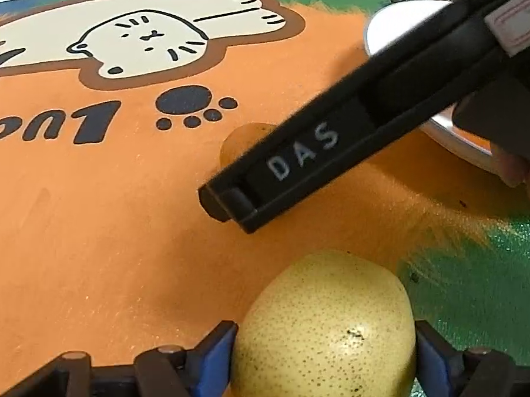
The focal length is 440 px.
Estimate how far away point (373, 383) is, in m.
0.118
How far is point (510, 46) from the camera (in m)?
0.088
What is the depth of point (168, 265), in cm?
19.4
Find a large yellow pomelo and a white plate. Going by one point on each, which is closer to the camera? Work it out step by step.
Large yellow pomelo: at (325, 344), depth ≈ 11.9 cm
White plate: at (393, 21), depth ≈ 29.3 cm
Depths: 11.9 < 29.3
Closer: large yellow pomelo
